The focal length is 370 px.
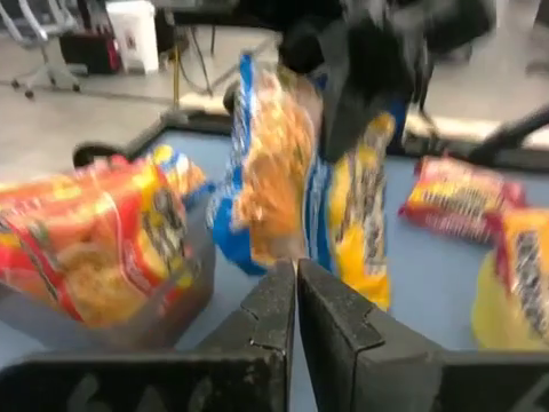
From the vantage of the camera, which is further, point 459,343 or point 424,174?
point 424,174

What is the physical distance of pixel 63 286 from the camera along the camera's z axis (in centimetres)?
25.0

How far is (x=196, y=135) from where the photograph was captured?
2.042 ft

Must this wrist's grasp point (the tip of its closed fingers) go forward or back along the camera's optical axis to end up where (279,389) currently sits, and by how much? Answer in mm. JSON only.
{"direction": "back", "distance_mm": 73}

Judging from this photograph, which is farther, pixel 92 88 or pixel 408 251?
pixel 92 88

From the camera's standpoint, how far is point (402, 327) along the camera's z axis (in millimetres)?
66

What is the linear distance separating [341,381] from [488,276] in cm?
27.2

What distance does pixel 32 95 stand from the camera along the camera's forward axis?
3222 mm

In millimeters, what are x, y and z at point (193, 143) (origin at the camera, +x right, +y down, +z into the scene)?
(-131, -101, 599)

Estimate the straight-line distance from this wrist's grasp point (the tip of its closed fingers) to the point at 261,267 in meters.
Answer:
0.077

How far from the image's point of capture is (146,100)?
316.1 centimetres

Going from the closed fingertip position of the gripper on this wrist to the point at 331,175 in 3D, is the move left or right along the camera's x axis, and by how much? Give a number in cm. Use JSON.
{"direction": "right", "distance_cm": 2.4}

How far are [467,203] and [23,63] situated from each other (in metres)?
4.849

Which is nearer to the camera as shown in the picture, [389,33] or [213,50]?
[389,33]

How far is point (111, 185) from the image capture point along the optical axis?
0.275 m

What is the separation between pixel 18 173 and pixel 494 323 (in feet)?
8.262

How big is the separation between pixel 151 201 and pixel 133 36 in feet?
12.470

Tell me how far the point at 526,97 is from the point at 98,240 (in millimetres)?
3612

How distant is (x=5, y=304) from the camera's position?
279mm

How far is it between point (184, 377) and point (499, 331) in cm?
30.9

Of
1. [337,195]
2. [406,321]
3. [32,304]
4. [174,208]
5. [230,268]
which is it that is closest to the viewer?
[337,195]

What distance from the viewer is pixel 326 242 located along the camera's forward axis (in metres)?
0.198

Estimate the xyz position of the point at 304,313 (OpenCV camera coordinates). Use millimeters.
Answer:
(7, 26, 90)

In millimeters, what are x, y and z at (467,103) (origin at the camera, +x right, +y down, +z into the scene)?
(1507, -802, 2945)

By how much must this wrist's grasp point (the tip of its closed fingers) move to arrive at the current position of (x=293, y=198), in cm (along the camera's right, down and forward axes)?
(0.3, -2.4, 7.3)

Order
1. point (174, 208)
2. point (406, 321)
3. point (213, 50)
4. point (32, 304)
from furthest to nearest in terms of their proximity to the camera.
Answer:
point (213, 50) > point (406, 321) > point (174, 208) > point (32, 304)

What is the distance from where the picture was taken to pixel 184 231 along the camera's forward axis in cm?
30.9
